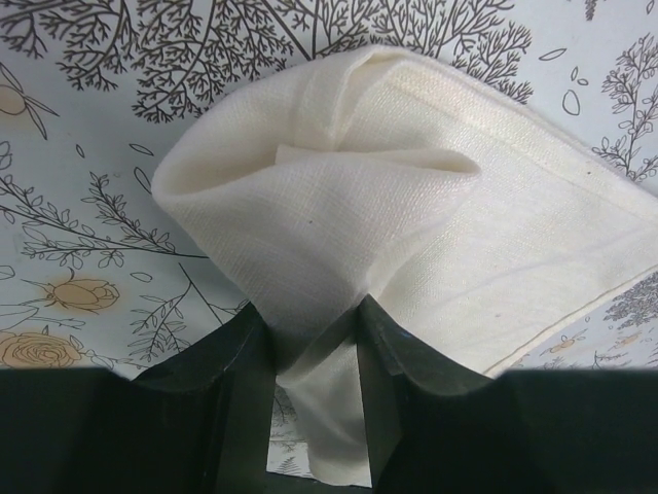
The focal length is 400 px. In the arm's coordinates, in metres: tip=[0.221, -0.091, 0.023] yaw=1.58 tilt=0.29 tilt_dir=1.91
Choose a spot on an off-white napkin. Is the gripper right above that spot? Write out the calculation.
Off-white napkin: at (366, 170)
Where the gripper would land: (317, 299)
Gap right in the image ~ 0.014 m
Gap up in the image ~ 0.054 m
Image right, in the arm's axes = (cos(yaw), sin(yaw)) = (cos(1.58), sin(1.58)) = (-0.009, 1.000)
Image up, in the arm's axes = (-sin(yaw), cos(yaw)) = (-1.000, -0.009)
Move = gap right * image right + gap up * image up = 0.014 * (-0.009, 1.000) + 0.054 * (-1.000, -0.009) = (-0.054, 0.014) m
New position = tip + move = (0.221, -0.091) + (-0.054, 0.014) = (0.167, -0.077) m
Length of the move = sqrt((-0.054)**2 + 0.014**2) = 0.056 m
Lined up (within 0.02 m)? 0.056 >= 0.02, so no
